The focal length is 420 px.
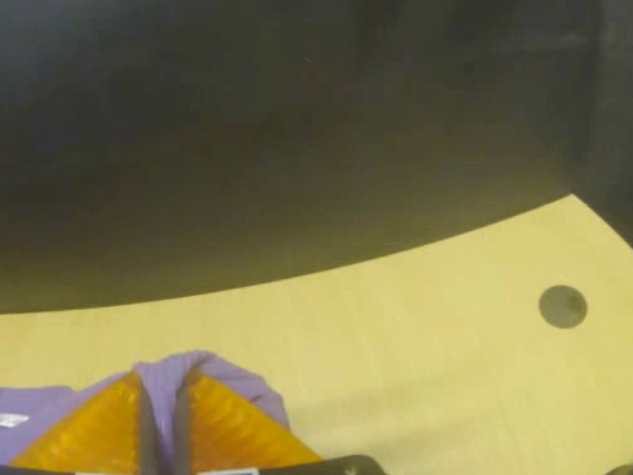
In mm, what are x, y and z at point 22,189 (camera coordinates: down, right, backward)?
(-40, -235, -264)

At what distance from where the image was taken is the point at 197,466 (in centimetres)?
8.2

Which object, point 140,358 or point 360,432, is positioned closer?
point 360,432

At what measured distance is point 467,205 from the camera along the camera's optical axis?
394 mm

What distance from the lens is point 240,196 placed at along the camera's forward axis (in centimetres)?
31.8

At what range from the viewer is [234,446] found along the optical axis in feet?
0.31

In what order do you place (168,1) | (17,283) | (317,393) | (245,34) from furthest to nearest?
1. (17,283)
2. (317,393)
3. (245,34)
4. (168,1)

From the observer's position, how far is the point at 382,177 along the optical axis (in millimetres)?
339

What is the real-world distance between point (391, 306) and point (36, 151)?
0.33 m

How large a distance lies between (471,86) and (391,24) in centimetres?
9.6

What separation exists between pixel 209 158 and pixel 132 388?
0.21 metres

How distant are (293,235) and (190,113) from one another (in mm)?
153

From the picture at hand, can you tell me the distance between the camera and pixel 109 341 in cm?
33.9

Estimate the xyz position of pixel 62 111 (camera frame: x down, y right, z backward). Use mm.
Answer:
(-101, -174, -231)

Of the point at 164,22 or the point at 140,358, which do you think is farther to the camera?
the point at 140,358

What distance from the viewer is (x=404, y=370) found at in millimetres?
299

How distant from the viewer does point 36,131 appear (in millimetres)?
235

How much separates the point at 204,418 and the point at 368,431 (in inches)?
7.59

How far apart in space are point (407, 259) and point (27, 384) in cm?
38.6

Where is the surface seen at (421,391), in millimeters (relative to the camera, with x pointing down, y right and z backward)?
(129, 89, -282)

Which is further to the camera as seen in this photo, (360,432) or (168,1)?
(360,432)

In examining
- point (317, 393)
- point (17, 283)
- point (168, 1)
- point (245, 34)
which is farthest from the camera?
point (17, 283)

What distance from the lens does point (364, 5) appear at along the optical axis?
0.772ft
